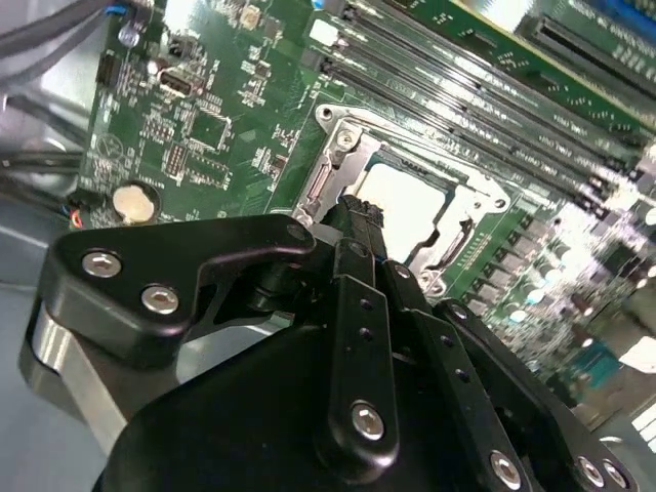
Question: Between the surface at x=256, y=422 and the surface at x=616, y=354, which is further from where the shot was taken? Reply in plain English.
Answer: The surface at x=616, y=354 lies farther out.

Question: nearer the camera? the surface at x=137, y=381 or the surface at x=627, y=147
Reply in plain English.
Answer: The surface at x=137, y=381, it seems.

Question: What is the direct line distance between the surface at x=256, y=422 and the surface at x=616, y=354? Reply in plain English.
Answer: Straight line: 21.7 centimeters.

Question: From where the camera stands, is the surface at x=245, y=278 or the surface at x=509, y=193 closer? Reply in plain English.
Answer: Going with the surface at x=245, y=278.

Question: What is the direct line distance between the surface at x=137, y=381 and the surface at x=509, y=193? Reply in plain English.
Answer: I'd say 18.1 centimeters.

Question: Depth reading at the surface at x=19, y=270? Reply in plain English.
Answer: Close to 18.8 centimeters.

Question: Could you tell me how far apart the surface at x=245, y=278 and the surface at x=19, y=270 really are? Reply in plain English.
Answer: Estimated: 14.7 centimeters.

